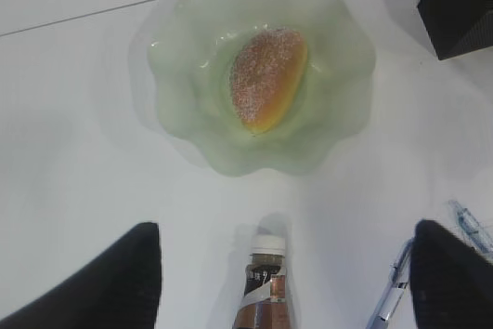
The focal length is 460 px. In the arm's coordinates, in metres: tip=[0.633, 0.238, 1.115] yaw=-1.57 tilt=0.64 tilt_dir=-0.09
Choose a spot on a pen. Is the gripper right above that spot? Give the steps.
Pen: at (400, 269)
Where the gripper would land: (260, 256)
Offset right in the picture ~ 0.137 m
Offset up in the picture ~ -0.011 m
Picture right, in the arm's axes = (cos(yaw), sin(yaw)) = (cos(-1.57), sin(-1.57)) = (0.001, -1.000)
Picture up, in the arm's axes = (-sin(yaw), cos(yaw)) = (1.000, 0.001)
Move = offset right * picture right + offset up * picture up = 0.137 * (0.001, -1.000) + (-0.011) * (1.000, 0.001) = (-0.011, -0.137) m
Target = tip + move = (0.633, 0.238) + (-0.011, -0.137) = (0.622, 0.101) m
Distance to move = sqrt((-0.011)**2 + (-0.137)**2) = 0.137 m
Lined up (within 0.02 m)? 0.137 >= 0.02, so no
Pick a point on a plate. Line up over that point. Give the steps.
Plate: at (225, 9)
Where the gripper would land: (260, 256)
Offset right in the picture ~ -0.040 m
Offset up in the picture ~ 0.247 m
Picture right, in the arm's axes = (cos(yaw), sin(yaw)) = (cos(-1.57), sin(-1.57)) = (0.001, -1.000)
Picture up, in the arm's axes = (-sin(yaw), cos(yaw)) = (1.000, 0.001)
Move = offset right * picture right + offset up * picture up = -0.040 * (0.001, -1.000) + 0.247 * (1.000, 0.001) = (0.247, 0.040) m
Target = tip + move = (0.633, 0.238) + (0.247, 0.040) = (0.880, 0.278) m
Distance to move = sqrt(0.247**2 + 0.040**2) = 0.250 m
Lined up to begin with (within 0.02 m)? 0.250 >= 0.02, so no
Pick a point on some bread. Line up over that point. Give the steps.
Bread: at (268, 69)
Where the gripper would land: (260, 256)
Offset right in the picture ~ 0.005 m
Offset up in the picture ~ 0.168 m
Picture right, in the arm's axes = (cos(yaw), sin(yaw)) = (cos(-1.57), sin(-1.57)) = (0.001, -1.000)
Picture up, in the arm's axes = (-sin(yaw), cos(yaw)) = (1.000, 0.001)
Move = offset right * picture right + offset up * picture up = 0.005 * (0.001, -1.000) + 0.168 * (1.000, 0.001) = (0.168, -0.005) m
Target = tip + move = (0.633, 0.238) + (0.168, -0.005) = (0.801, 0.233) m
Distance to move = sqrt(0.168**2 + (-0.005)**2) = 0.168 m
Lined up to begin with (within 0.02 m)? 0.168 >= 0.02, so no
